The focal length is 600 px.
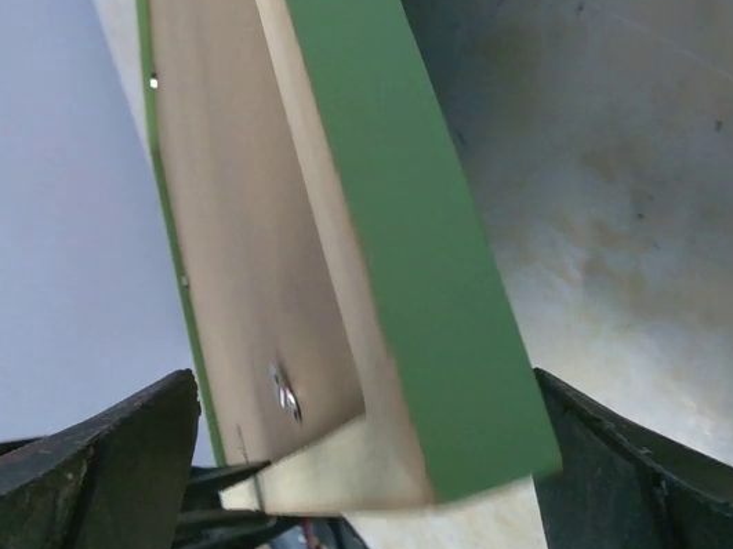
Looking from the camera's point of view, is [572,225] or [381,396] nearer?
[381,396]

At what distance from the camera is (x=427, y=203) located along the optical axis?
0.311 ft

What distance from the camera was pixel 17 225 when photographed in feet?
2.279

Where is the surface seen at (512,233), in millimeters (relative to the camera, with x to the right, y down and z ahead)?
(45, -12, 184)

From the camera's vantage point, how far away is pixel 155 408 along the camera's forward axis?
0.377 feet

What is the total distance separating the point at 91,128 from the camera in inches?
27.72

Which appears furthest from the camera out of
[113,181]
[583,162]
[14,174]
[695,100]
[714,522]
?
[113,181]

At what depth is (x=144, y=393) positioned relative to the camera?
0.118 metres

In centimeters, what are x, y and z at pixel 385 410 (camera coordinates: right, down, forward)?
(0.3, 2.1, 9.3)

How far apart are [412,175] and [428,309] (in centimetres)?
2.2

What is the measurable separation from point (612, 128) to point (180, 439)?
0.121 metres

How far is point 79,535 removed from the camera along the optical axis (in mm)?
84

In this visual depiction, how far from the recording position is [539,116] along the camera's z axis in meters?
0.157

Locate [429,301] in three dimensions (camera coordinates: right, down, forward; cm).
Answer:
(1.0, 0.4, 9.0)

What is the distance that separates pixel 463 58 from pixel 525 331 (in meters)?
0.088

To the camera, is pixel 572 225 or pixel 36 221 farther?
pixel 36 221

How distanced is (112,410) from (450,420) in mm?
65

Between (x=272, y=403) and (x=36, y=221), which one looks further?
(x=36, y=221)

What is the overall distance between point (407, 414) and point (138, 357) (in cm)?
80.5

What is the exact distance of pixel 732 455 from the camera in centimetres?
14.2

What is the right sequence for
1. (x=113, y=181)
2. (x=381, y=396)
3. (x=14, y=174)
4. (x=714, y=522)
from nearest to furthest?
(x=714, y=522), (x=381, y=396), (x=14, y=174), (x=113, y=181)

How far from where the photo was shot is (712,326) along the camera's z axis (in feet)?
0.440

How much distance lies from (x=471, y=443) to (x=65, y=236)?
0.748 meters
